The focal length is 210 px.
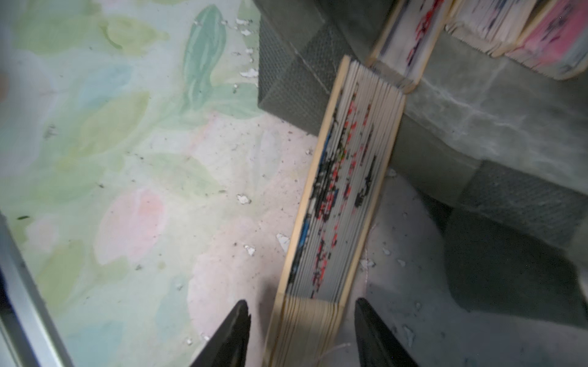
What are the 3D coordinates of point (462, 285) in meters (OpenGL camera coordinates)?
(0.089, -0.048, -0.110)

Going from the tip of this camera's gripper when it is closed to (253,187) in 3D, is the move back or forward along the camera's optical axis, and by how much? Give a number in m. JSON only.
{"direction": "forward", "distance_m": 0.021}

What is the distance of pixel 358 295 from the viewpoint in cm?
10.9

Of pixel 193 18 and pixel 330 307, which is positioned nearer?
pixel 330 307

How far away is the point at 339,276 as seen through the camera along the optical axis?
4.01 inches

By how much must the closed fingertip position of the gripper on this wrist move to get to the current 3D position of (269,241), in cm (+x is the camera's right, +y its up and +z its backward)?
(-1.5, 2.4, -1.7)

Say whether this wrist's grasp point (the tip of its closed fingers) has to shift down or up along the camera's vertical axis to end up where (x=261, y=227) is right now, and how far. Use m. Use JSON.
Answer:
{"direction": "up", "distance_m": 0.031}

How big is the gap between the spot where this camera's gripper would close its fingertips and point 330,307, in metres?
0.017

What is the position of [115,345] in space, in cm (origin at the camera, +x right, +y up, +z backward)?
(-9.2, -7.5, -10.5)

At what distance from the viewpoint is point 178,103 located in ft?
0.396

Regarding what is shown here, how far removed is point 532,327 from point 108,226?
23.2cm

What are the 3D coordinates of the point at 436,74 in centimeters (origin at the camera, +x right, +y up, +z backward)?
(8.2, 6.2, -12.0)

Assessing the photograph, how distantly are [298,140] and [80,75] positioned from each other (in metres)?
0.134

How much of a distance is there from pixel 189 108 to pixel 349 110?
0.091 metres

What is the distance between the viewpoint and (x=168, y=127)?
0.119 m

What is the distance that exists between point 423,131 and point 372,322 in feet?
0.314

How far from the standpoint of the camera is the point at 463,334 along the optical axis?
10.7cm

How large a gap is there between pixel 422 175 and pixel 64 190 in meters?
0.199

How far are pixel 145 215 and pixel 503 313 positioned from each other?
19.7 centimetres

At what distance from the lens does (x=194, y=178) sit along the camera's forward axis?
11.6cm

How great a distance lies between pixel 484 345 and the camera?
0.107 metres

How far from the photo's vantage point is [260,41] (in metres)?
0.124

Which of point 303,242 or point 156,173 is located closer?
point 303,242

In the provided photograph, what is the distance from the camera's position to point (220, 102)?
12.1 cm

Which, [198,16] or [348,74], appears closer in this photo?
[348,74]
